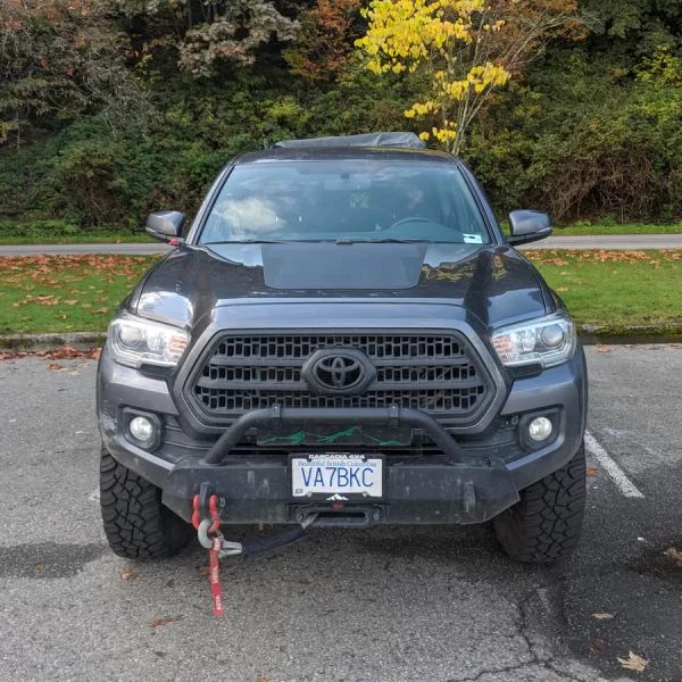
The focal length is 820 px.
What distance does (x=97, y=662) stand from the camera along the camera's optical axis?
2.89m

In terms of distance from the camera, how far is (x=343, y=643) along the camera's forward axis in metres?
3.02

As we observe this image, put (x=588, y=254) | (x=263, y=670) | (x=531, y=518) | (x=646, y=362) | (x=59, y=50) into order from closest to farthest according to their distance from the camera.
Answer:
(x=263, y=670) < (x=531, y=518) < (x=646, y=362) < (x=588, y=254) < (x=59, y=50)

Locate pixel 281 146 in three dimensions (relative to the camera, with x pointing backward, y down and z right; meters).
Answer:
(-6.39, -1.51, -0.46)

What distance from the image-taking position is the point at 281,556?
12.3 ft

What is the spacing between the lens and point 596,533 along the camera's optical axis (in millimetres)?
3939

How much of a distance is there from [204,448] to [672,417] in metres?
3.93

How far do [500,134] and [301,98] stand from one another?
598 centimetres

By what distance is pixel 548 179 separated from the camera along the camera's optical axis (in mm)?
20906

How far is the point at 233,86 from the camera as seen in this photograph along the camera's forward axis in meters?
23.4

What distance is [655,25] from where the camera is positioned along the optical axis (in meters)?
25.6

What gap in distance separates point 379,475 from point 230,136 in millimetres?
20971

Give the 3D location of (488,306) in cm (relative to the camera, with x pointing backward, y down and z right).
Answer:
(-312, -13, 56)

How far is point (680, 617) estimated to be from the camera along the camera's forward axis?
125 inches

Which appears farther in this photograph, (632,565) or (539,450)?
(632,565)

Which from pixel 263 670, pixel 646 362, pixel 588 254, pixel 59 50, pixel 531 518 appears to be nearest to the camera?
pixel 263 670

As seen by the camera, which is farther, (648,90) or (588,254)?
(648,90)

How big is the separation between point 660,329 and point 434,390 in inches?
228

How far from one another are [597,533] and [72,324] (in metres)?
6.02

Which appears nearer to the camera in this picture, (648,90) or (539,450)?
(539,450)

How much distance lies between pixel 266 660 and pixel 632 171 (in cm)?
1967

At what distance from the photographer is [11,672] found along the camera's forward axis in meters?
2.83

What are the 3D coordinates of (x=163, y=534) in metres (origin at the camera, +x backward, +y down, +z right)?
(-3.49, 0.82, -0.75)
